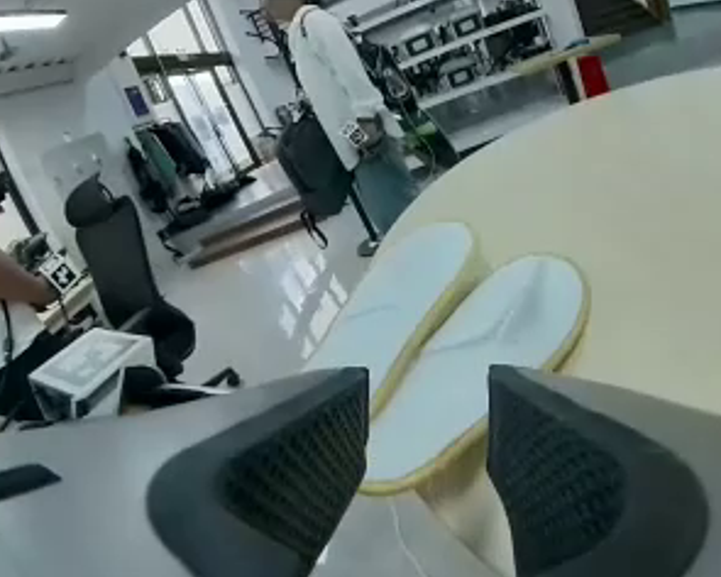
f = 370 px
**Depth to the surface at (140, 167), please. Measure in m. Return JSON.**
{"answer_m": 4.25}

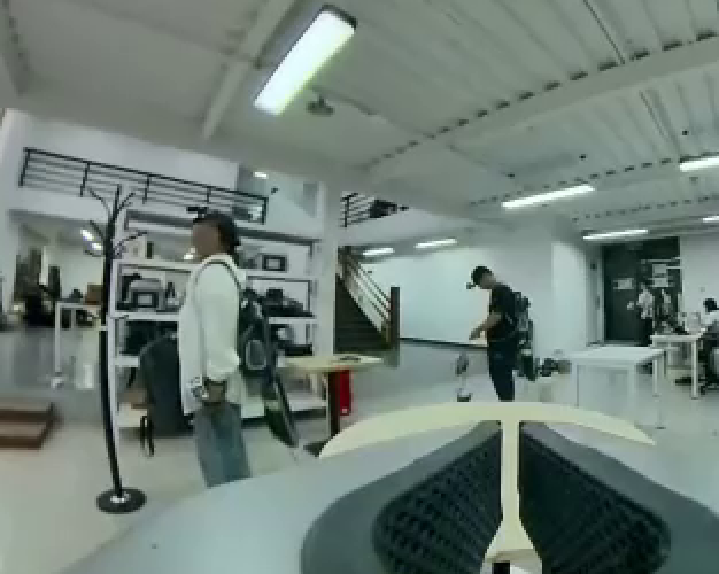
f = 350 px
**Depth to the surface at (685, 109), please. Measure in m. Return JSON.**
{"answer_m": 1.83}

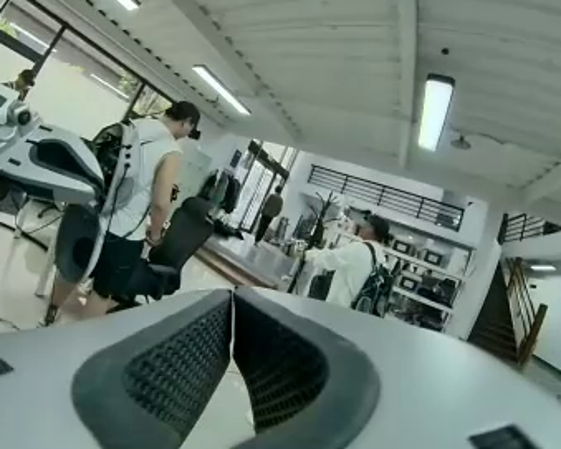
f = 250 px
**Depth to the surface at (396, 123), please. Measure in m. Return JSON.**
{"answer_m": 2.89}

